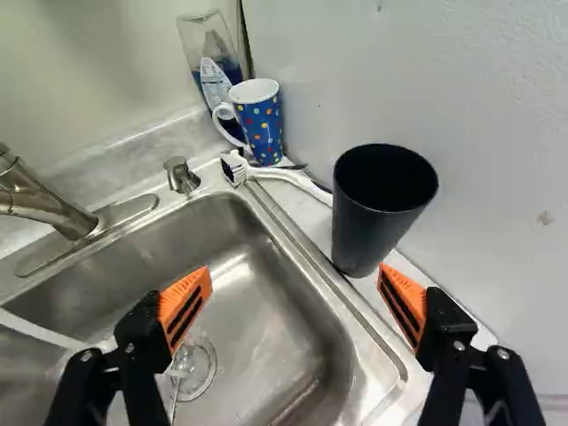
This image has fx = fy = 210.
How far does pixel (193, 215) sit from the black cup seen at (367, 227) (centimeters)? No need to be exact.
approx. 37 centimeters
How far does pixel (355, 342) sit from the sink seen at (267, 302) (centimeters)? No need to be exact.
approx. 26 centimeters
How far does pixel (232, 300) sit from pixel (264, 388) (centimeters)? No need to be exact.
approx. 19 centimeters
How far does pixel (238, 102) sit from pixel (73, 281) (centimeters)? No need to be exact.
approx. 44 centimeters
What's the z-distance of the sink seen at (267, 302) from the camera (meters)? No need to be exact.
approx. 0.49 meters
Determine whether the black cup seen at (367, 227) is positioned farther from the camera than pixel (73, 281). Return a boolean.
false
